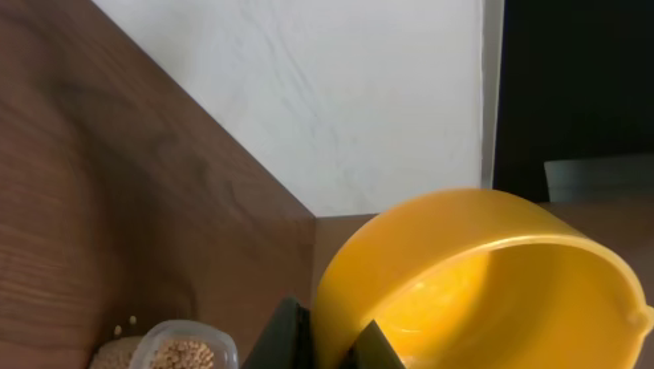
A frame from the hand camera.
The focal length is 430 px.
[request] The surface at (630, 221) — depth?
[reply] 76.4 centimeters
[request] Let me know the depth of the surface at (104, 252).
[reply] 41.1 centimeters
[request] What's the distance from my viewpoint to the surface at (563, 116)?
[reply] 65.7 centimeters
[request] what's the real distance the surface at (563, 116) to the surface at (80, 166)
[reply] 65.1 centimeters
[request] If you stretched a string from the surface at (653, 60) straight to the surface at (630, 221), how long would it be?
[reply] 33.6 centimeters
[request] Any idea how far the surface at (100, 267) is from the surface at (429, 339)?
[reply] 36.9 centimeters
[request] Given the surface at (429, 339) and the surface at (653, 60), return the one farther from the camera.
[reply] the surface at (653, 60)
[request] The surface at (100, 267): more than 80 centimeters from the lens or not? Write 1 for yes and 0 for no.
[reply] 0
